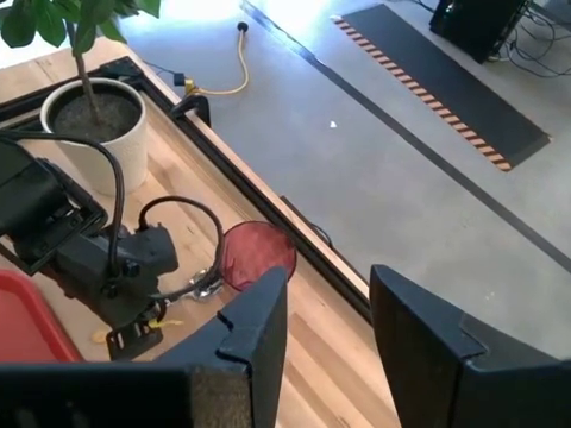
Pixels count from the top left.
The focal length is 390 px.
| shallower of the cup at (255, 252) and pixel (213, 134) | The cup at (255, 252) |
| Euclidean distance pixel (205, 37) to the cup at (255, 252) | 7ft |
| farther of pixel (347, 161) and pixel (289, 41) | Pixel (289, 41) |
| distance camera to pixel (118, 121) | 2ft |
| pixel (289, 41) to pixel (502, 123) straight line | 4ft |
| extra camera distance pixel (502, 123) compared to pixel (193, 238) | 5ft |
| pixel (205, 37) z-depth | 7ft |
